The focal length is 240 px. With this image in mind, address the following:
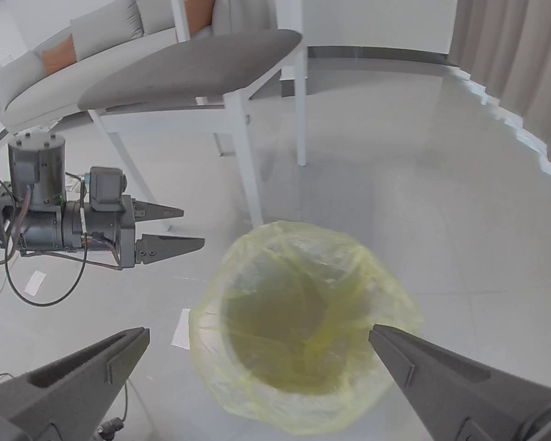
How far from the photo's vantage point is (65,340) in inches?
18.73

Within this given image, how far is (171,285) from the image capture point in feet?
1.891

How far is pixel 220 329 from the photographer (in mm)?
272

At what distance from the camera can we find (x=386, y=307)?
0.257 m

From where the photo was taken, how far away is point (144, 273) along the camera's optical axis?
0.603 meters

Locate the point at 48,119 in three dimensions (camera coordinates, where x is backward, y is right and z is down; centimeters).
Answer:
(-131.4, -180.1, -79.9)

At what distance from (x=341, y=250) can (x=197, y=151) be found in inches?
32.67

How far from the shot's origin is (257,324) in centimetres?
33.6

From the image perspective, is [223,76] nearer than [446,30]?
Yes

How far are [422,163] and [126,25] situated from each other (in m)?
2.062

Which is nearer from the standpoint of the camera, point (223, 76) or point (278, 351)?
point (223, 76)

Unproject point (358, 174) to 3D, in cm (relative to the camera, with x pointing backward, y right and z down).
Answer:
(-77.0, 27.6, -15.2)

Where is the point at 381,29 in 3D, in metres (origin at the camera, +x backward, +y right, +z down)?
(-1.383, 0.810, -1.384)

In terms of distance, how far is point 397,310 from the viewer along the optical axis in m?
0.247

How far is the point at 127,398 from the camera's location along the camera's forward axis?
398 millimetres

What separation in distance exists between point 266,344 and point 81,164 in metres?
1.347

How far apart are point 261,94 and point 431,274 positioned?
1.201m

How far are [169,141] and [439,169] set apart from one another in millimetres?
1139

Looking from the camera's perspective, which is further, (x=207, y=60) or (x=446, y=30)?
(x=446, y=30)

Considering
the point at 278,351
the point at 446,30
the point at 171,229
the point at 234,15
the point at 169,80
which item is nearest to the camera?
the point at 169,80

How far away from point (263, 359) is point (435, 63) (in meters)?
2.288

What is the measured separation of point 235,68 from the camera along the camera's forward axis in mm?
267

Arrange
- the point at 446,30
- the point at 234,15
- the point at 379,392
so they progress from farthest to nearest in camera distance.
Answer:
the point at 446,30
the point at 234,15
the point at 379,392
